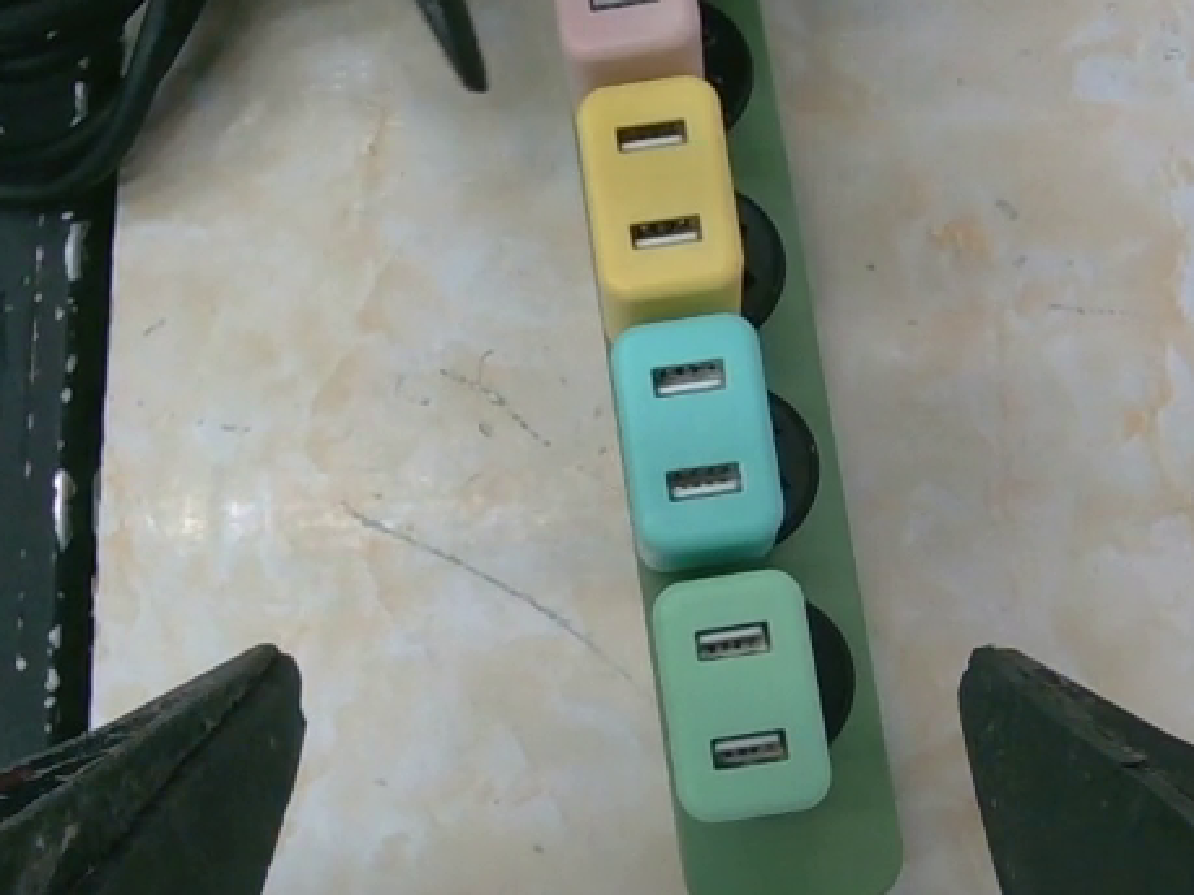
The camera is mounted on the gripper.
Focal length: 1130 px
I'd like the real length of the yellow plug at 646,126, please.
~4 cm

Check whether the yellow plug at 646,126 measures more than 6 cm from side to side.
no

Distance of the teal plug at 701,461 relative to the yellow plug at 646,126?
~6 cm

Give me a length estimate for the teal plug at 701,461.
~4 cm

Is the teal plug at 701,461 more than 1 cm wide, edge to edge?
yes

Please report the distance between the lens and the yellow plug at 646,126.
~20 cm

